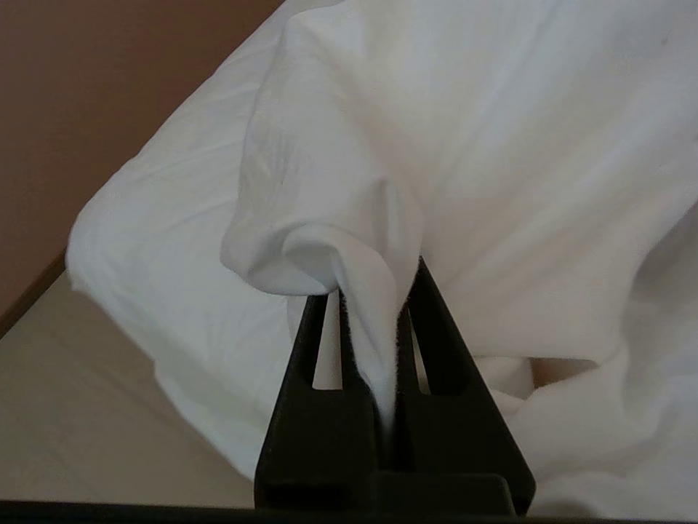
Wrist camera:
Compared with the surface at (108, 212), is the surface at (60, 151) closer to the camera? No.
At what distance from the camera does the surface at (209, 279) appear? 1.6ft.
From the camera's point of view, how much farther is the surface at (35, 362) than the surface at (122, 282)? 2.2ft.
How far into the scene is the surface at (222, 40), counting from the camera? 5.3ft.
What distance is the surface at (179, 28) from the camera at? 4.8ft.
